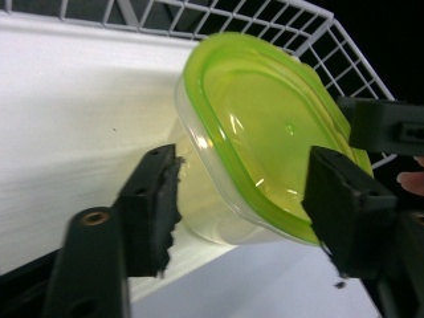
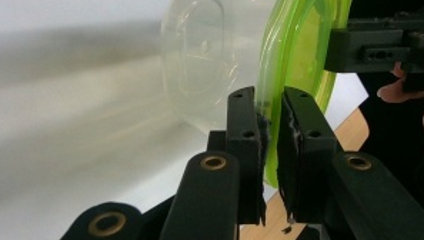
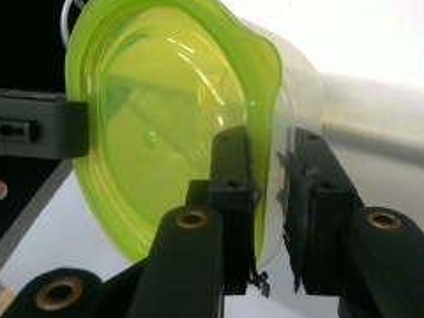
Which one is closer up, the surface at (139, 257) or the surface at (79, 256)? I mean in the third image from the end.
The surface at (79, 256)
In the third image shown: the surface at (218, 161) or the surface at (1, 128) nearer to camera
The surface at (218, 161)
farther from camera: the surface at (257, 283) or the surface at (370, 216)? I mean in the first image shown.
The surface at (257, 283)
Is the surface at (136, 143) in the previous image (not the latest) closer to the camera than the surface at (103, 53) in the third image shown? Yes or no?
No
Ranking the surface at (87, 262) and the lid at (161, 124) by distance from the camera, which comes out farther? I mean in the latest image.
The surface at (87, 262)
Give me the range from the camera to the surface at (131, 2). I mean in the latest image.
13.1cm
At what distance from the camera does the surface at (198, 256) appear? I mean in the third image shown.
6.2cm
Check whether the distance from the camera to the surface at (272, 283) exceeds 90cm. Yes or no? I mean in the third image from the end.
No
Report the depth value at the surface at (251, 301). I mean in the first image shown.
37.4cm
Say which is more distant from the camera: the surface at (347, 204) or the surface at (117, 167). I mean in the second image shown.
The surface at (117, 167)
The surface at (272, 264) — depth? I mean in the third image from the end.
42.2cm
